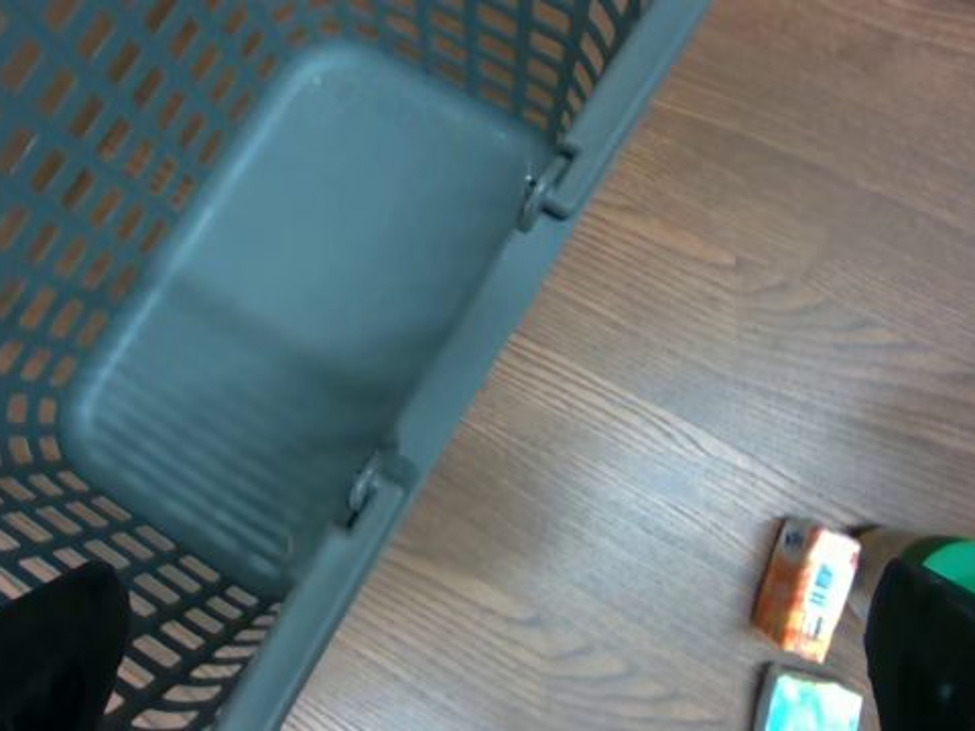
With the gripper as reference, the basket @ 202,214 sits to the left.
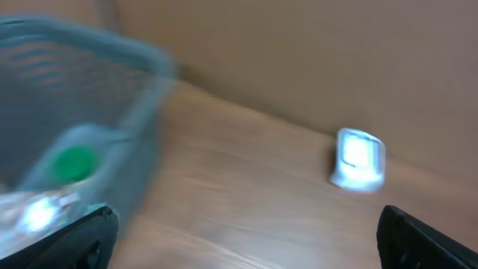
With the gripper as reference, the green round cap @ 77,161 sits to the left.
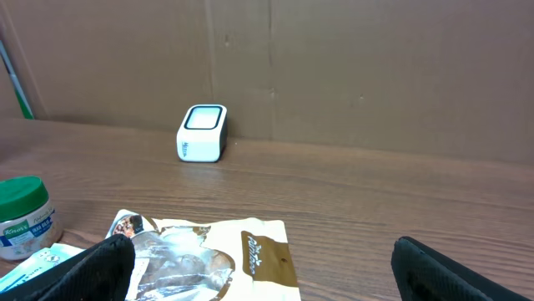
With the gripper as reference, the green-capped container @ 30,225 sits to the left.
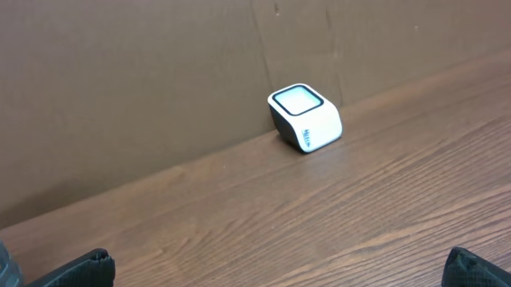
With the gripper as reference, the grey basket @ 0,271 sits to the left.
